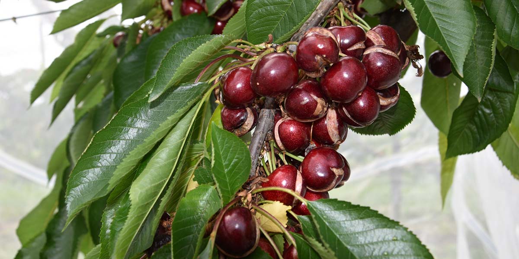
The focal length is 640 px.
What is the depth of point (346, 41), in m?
0.381
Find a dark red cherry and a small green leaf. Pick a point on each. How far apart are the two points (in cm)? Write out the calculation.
Dark red cherry: at (344, 80), depth ≈ 35.7 cm
Small green leaf: at (228, 162), depth ≈ 35.2 cm
Gap in the image plane ≈ 7.9 cm
Depth gap = 35.7 - 35.2 = 0.5 cm
Total distance = sqrt(gap in the image plane^2 + depth gap^2) = sqrt(7.9^2 + 0.5^2) = 7.9 cm
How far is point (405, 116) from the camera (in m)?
0.469
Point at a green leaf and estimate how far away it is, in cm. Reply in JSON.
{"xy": [126, 142], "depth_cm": 38.4}
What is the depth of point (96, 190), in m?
0.377
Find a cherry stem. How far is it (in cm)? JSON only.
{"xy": [275, 222], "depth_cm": 37.7}
